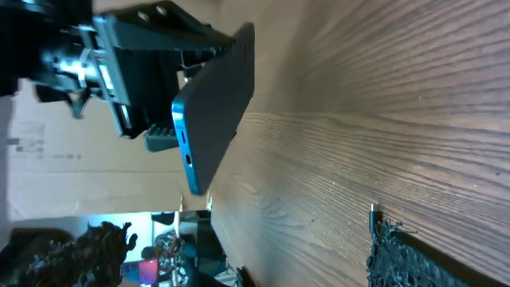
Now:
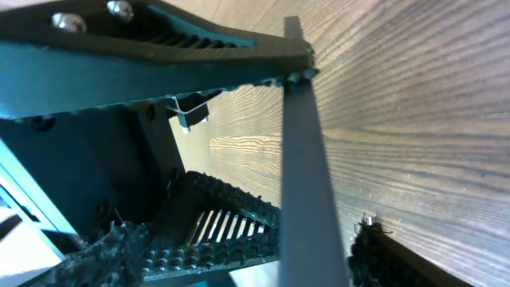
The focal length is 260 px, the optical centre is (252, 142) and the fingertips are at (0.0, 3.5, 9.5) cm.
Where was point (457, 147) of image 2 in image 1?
[476, 143]
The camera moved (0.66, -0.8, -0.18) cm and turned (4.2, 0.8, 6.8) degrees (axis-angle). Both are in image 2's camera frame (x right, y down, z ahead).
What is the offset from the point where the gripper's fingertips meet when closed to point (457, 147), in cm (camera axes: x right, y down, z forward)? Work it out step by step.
Same point in image 1: (476, 143)
Lens distortion: small
Corrected for the turn = (476, 143) rotated by (-4.2, -0.8, -6.8) degrees = (469, 136)
Disparity in x = 469 - 457 = 12 px
Pixels from centre = 469 - 252 = 217 px
Depth = (focal length * move right - pixels from centre * move ahead) / disparity = (260 * 0.66 - 217 * (-0.18)) / 12 = (171.6 - (-39.06)) / 12 = 210.66 / 12 = 17.6 cm
Right of the camera: about 14.1 cm
Down from the camera: about 0.4 cm
From the fingertips = (right, down, depth) - fingertips = (14.1, 0.4, 17.6) - (0.0, 3.5, 9.5) = (14.1, -3.1, 8.1) cm
Is that point where the fingertips would close? no
